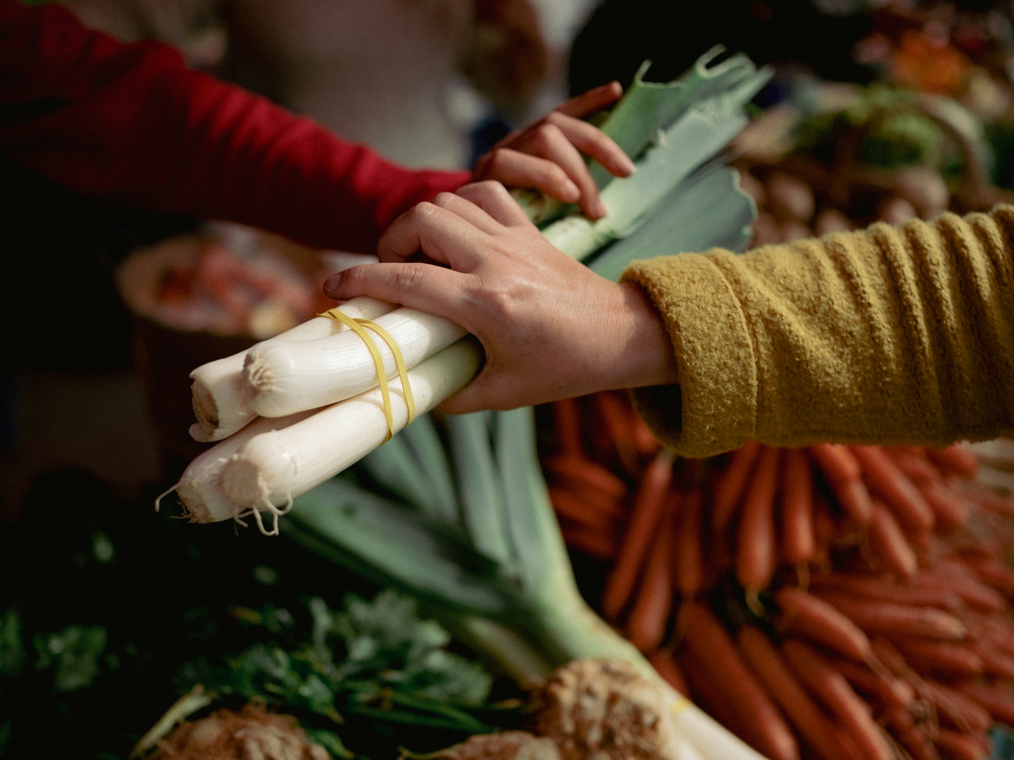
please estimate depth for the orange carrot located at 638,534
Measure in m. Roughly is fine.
About 0.63 m
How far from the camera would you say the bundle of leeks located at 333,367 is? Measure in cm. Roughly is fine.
About 35 cm
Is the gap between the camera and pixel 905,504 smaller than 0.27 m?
No
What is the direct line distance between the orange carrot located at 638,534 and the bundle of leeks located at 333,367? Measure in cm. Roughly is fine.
About 37 cm
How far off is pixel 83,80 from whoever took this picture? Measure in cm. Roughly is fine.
About 57 cm
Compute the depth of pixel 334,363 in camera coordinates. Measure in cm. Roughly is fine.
About 35 cm
